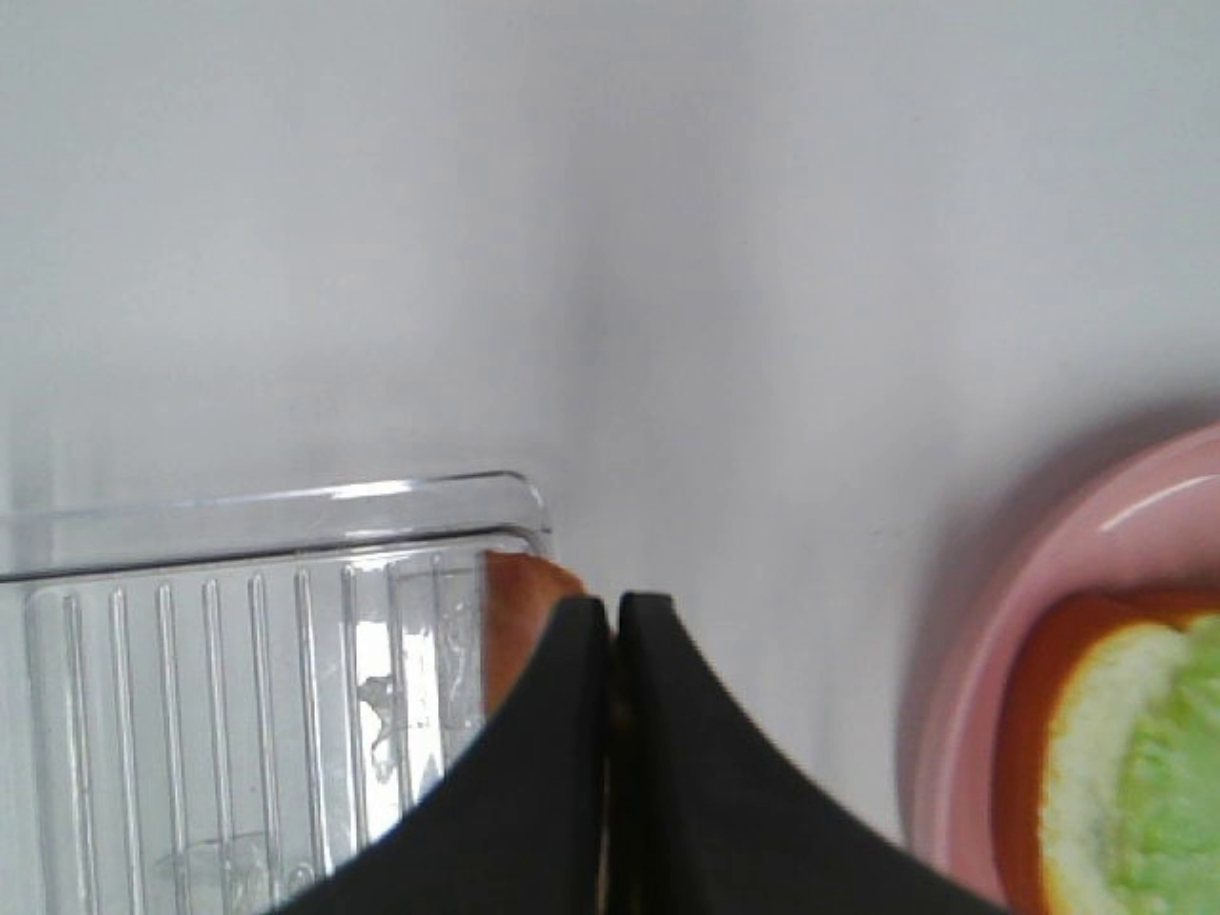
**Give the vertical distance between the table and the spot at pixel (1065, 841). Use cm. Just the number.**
2.5

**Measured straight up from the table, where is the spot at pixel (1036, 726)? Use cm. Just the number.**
1.9

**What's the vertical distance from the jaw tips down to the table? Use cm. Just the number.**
12.5

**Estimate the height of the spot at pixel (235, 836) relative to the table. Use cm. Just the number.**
0.0

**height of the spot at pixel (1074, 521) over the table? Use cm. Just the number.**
1.8

